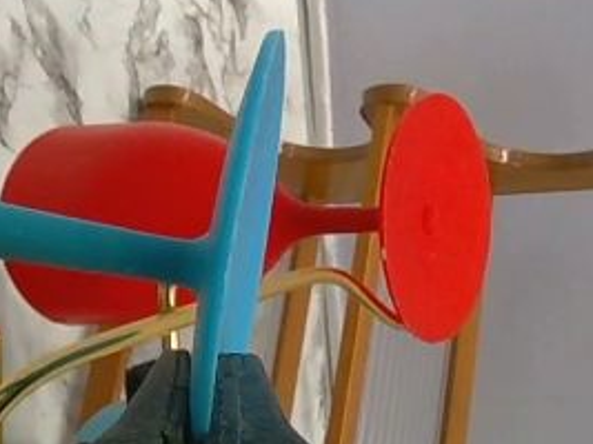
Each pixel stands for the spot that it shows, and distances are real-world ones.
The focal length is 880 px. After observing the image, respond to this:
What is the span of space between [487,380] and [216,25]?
32.9 centimetres

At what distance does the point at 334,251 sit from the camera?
65.2 cm

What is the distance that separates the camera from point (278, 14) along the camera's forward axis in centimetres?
67.5

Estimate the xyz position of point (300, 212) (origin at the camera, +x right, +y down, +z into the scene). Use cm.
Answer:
(0.1, -0.3, 29.1)

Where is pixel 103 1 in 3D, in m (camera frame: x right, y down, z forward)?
(-0.117, -0.133, 0.529)

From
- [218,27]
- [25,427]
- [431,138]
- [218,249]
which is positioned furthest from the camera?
[218,27]

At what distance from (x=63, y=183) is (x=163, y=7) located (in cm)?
28.4

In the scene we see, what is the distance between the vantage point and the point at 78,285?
1.077 feet

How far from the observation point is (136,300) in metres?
0.33

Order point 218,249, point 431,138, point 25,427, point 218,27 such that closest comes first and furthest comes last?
1. point 218,249
2. point 431,138
3. point 25,427
4. point 218,27

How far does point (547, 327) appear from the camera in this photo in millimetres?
636

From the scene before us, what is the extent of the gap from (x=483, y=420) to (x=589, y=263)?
5.75 inches

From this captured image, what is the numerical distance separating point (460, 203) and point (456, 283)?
0.03m

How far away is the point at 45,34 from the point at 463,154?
299 millimetres

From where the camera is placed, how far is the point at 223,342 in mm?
134

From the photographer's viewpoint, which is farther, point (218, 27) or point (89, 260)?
point (218, 27)

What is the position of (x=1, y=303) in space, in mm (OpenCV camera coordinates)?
(-159, 44, 460)

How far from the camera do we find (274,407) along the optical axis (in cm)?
11.2

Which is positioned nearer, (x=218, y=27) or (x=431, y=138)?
(x=431, y=138)

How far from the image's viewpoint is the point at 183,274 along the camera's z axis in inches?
5.49

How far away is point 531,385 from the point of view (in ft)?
2.11

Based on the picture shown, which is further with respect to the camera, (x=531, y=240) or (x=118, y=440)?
(x=531, y=240)

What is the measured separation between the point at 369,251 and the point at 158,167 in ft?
0.57
